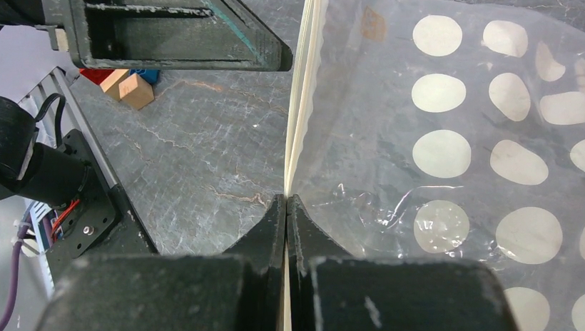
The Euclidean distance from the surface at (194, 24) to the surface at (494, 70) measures 238 mm.
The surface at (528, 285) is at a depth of 193 mm.
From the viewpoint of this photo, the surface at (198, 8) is 133 mm away.
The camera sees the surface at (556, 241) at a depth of 197 mm.
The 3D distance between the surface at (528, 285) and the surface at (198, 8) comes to 245 mm.
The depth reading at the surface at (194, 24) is 135 mm.
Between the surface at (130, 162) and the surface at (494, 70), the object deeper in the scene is the surface at (130, 162).
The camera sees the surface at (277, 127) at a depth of 317 mm.
